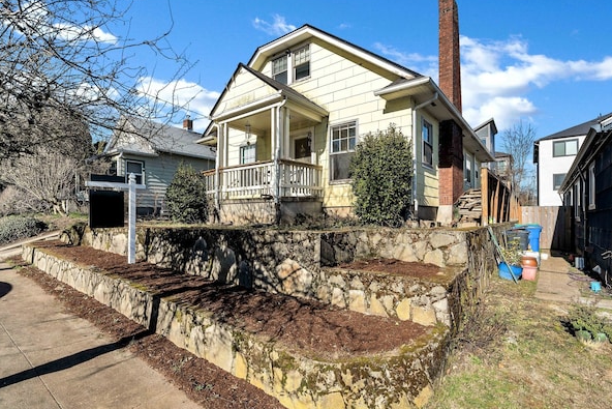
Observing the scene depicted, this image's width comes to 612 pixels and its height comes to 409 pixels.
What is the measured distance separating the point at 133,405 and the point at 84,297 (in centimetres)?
442

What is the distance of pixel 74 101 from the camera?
11.4 ft

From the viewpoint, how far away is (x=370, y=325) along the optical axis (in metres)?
3.54

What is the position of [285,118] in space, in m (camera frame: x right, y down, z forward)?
(-0.59, -2.55, 9.27)

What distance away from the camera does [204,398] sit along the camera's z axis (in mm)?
3015

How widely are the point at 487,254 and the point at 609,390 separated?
4125mm

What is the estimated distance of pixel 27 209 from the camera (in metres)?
17.0

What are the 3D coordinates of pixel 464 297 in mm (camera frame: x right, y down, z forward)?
(2237, 1307, 4301)

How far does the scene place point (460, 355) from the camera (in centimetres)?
359

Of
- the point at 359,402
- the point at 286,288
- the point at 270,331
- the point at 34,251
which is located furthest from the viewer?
the point at 34,251

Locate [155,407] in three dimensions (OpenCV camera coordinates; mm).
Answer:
(-1388, 1875, 2892)

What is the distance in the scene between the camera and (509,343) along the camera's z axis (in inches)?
153

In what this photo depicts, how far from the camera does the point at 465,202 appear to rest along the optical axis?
9.83 meters

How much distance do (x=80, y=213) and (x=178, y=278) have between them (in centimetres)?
1351

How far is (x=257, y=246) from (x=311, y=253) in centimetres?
107

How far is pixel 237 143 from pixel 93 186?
6350mm

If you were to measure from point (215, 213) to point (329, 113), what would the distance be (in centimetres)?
495

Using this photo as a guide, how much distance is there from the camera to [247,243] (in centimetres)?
529

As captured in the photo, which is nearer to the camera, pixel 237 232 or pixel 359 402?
pixel 359 402

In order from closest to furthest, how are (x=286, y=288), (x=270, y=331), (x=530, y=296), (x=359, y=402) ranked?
(x=359, y=402)
(x=270, y=331)
(x=286, y=288)
(x=530, y=296)

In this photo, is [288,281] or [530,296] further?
[530,296]

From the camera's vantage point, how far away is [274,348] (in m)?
2.96

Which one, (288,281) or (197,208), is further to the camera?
(197,208)
